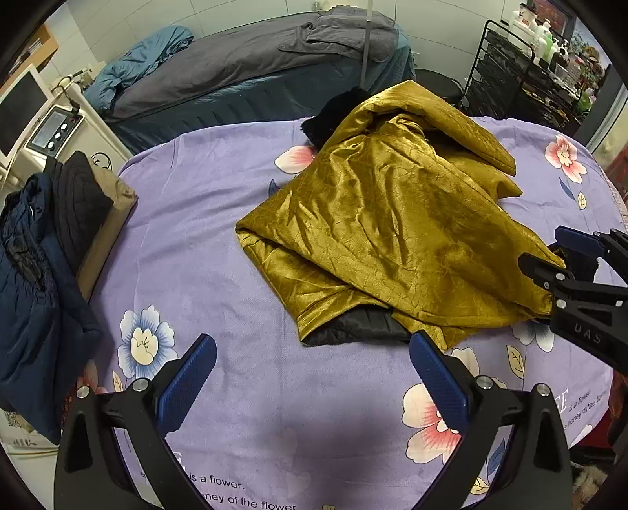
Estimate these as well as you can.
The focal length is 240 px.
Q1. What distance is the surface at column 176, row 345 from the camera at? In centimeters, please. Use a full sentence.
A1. Looking through the camera, the surface at column 176, row 345 is about 26.2 centimeters away.

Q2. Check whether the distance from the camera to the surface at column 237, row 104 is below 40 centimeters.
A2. No.

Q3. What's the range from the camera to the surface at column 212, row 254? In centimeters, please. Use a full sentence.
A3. The surface at column 212, row 254 is at a depth of 30.1 centimeters.

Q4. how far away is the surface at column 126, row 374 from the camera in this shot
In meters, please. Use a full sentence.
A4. Relative to the camera, the surface at column 126, row 374 sits at a depth of 0.265 meters.

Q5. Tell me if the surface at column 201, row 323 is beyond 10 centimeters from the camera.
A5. Yes.

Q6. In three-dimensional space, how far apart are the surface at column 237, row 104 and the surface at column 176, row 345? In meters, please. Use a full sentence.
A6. distance from the surface at column 237, row 104 to the surface at column 176, row 345 is roughly 1.040 meters

